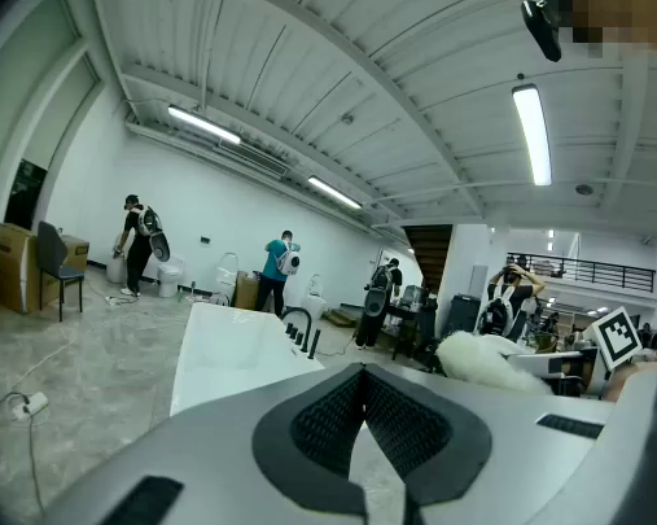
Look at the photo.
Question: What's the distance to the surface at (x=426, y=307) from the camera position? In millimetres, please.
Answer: 2304 millimetres

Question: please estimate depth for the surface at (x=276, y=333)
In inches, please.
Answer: 59.1 inches

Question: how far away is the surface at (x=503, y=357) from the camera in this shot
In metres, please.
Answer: 0.181 metres

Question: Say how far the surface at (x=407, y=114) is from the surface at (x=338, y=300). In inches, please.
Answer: 167.5 inches

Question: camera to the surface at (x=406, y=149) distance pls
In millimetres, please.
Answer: 2145 millimetres

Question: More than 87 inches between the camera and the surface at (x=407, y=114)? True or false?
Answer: False

